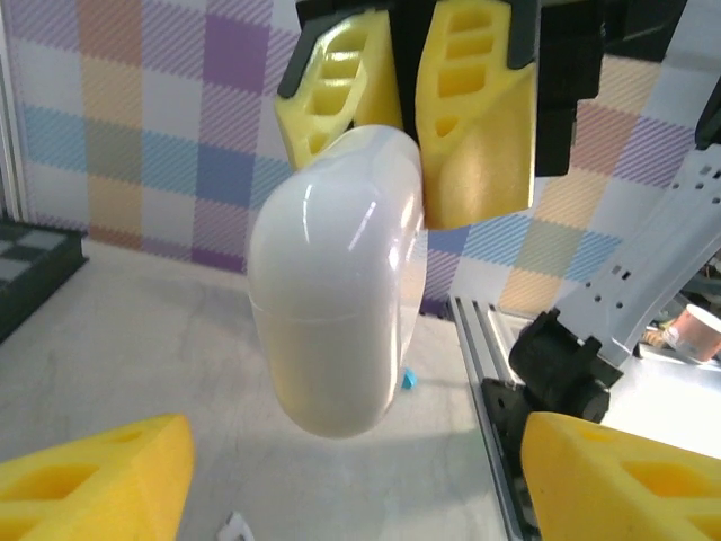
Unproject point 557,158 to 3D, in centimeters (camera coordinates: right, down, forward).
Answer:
(7.0, -3.9, 15.1)

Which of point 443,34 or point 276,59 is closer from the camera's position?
point 443,34

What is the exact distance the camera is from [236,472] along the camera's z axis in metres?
0.373

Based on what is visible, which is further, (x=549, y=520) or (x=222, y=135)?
(x=222, y=135)

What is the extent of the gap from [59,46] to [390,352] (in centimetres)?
77.5

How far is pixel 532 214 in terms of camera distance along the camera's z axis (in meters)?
0.690

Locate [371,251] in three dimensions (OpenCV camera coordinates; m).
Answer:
(0.002, -0.002, 0.054)

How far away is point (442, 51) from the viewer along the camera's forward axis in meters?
0.101

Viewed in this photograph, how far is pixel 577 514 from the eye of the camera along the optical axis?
2.77 inches

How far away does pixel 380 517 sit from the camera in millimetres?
363

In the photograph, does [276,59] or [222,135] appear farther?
[222,135]

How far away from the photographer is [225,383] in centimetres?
46.2

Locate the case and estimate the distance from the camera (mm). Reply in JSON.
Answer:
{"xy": [337, 282], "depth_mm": 52}

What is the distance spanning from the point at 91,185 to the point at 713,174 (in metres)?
0.799

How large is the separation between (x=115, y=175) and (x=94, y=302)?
26.0 centimetres

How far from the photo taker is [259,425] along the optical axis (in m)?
0.422

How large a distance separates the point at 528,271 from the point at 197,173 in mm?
556

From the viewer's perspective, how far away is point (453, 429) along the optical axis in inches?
18.55
